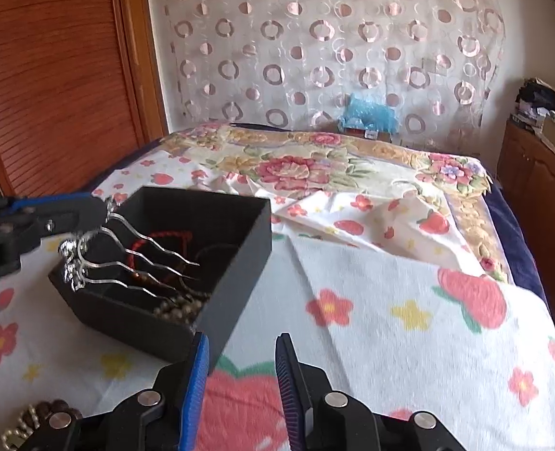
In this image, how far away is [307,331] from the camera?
0.636 ft

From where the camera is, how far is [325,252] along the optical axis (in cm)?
26.1

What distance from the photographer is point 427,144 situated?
1.714 m

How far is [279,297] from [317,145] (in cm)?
109.2

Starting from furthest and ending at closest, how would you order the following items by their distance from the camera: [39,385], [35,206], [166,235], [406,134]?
[406,134], [166,235], [39,385], [35,206]

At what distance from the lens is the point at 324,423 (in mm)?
67

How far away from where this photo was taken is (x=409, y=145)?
175.6 centimetres

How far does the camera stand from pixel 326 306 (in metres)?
0.211

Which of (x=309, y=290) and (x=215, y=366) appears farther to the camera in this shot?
(x=309, y=290)

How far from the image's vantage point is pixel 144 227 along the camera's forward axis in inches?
10.22

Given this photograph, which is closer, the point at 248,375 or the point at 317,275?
the point at 248,375

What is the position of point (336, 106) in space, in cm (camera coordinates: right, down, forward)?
(40.6, -80.3, 185.0)

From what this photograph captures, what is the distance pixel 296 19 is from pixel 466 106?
3.866ft

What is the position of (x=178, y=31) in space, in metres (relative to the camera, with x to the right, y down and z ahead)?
(-0.645, -1.445, 1.729)

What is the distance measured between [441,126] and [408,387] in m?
1.950

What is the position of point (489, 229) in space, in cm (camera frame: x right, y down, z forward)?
(67.5, -1.6, 76.7)

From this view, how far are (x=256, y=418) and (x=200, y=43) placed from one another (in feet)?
7.271

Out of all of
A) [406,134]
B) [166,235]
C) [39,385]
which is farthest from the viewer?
[406,134]

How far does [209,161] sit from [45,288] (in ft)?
3.068

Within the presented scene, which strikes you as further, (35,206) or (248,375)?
(248,375)

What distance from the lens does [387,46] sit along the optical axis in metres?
1.524

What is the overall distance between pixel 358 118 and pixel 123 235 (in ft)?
5.951

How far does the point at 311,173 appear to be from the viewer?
1.030 m
